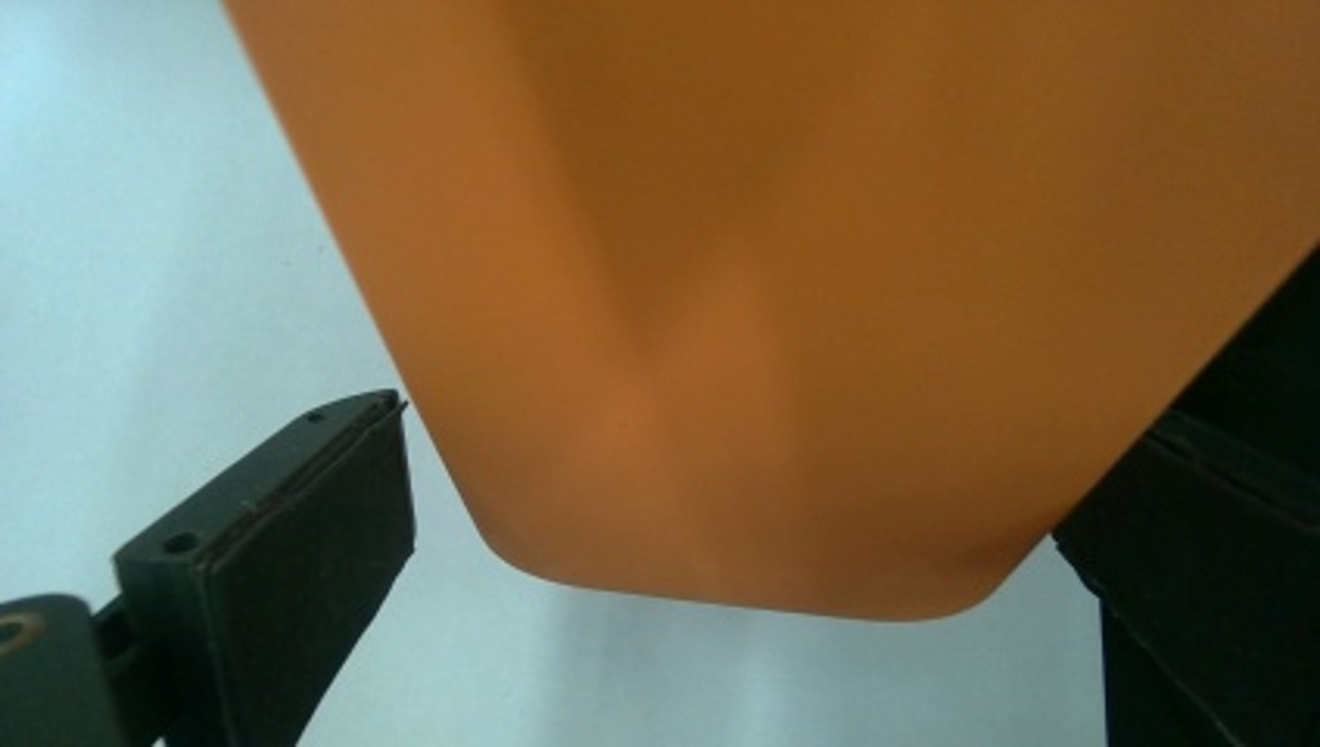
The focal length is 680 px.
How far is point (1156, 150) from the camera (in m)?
0.041
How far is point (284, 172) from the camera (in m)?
0.189
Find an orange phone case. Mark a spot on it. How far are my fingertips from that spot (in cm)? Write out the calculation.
Where the fingertips would meet: at (718, 418), depth: about 11.4 cm
Orange phone case: at (807, 263), depth: about 5.1 cm
Forward = object depth - fingertip depth = 5.1 - 11.4 = -6.3 cm
Right of the fingertips: about 0.1 cm
Down from the fingertips: about -1.6 cm
Total distance = sqrt(forward^2 + right^2 + down^2) = sqrt((-6.3)^2 + 0.1^2 + (-1.6)^2) = 6.5 cm
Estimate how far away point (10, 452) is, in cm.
17.3
